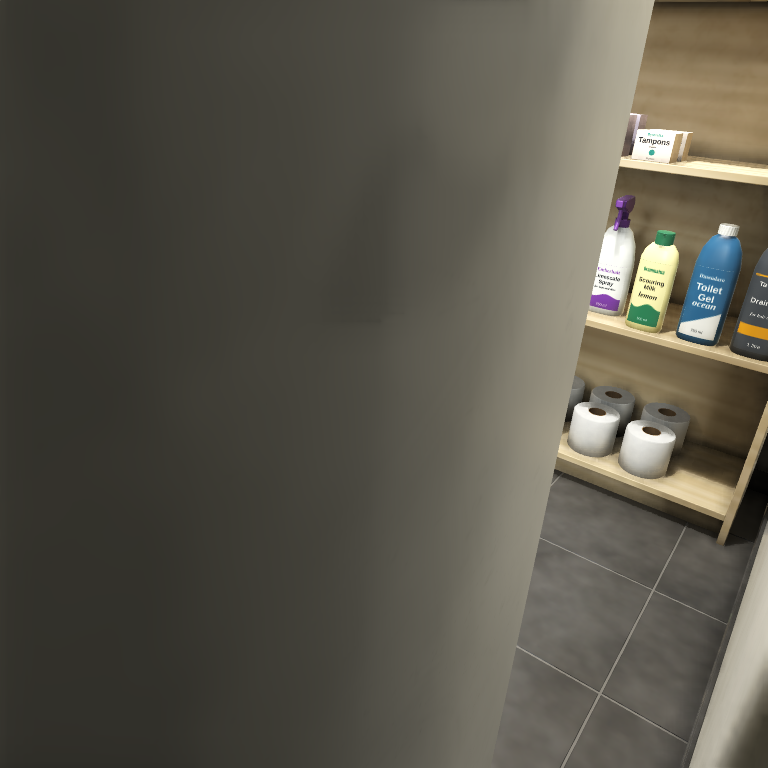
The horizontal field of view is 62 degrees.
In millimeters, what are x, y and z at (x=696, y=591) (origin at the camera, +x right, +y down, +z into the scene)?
(617, 410, 1261)

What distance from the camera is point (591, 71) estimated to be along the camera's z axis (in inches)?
14.15

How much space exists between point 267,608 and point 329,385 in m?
0.083

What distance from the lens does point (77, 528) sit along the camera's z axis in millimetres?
147

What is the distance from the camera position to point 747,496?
1.579 metres

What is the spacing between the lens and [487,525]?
1.464ft

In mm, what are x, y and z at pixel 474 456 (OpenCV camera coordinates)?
(54, 43, 378)

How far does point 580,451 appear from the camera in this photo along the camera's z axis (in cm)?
156.0

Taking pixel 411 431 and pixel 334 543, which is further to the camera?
pixel 411 431

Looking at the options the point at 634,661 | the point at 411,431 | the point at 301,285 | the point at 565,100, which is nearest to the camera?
the point at 301,285

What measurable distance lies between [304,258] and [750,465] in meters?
1.377

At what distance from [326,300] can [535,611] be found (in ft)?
3.668

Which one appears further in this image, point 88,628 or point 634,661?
point 634,661

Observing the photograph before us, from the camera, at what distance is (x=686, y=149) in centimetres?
130.0

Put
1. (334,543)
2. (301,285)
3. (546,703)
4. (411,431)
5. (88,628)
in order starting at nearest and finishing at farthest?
1. (88,628)
2. (301,285)
3. (334,543)
4. (411,431)
5. (546,703)

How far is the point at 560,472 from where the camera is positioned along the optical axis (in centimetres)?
162.2

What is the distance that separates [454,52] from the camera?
228 mm

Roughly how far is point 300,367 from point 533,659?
3.407 ft

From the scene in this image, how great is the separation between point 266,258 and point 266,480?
72 millimetres

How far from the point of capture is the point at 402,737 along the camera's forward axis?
0.417 m

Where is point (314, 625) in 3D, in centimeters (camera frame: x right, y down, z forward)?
(-2.9, 9.9, 26.3)

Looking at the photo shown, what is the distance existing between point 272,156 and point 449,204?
0.357ft

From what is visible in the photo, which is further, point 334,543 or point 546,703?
point 546,703
